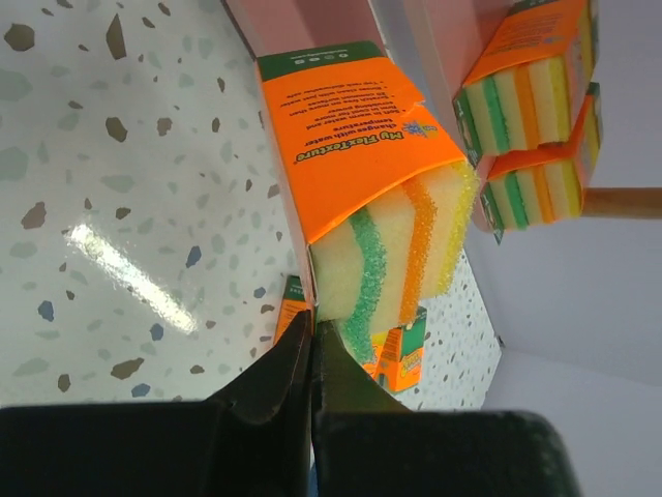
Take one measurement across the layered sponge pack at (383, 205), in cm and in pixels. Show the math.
Physical size ≈ 12.2 cm
Opposite edges: (347, 45), (410, 321)
Size in pixels = √((410 - 347)² + (321 - 45)²) = 283 px
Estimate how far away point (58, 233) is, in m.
0.288
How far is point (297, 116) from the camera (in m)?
0.145
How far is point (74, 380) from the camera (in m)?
0.307
